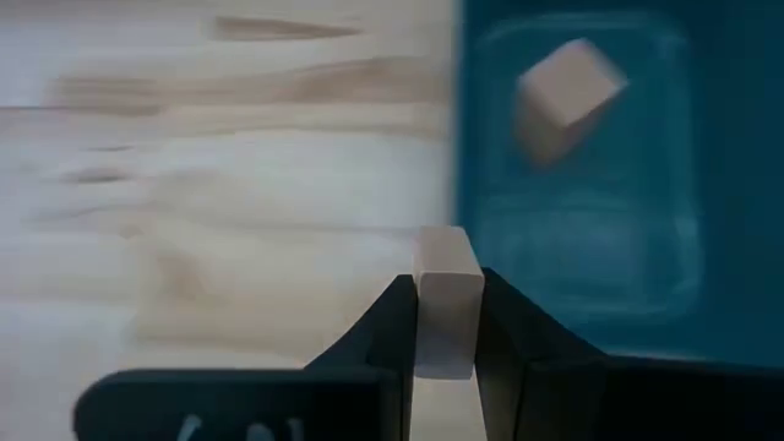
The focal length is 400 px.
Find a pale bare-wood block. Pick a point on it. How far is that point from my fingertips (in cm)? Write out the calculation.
Where the fingertips would meet: pixel (434, 291), depth ≈ 10.9 cm
Pale bare-wood block: pixel (444, 260), depth ≈ 9.5 cm
Forward = object depth − fingertip depth = 9.5 − 10.9 = -1.4 cm
Right of the fingertips ≈ 0.1 cm
Down from the fingertips ≈ -1.0 cm
Distance = √(forward² + right² + down²) = √((-1.4)² + 0.1² + (-1.0)²) = 1.7 cm
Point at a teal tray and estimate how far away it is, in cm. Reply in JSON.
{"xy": [576, 233], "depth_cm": 21.6}
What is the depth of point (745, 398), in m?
0.04
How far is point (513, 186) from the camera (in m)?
0.23
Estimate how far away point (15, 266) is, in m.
0.27
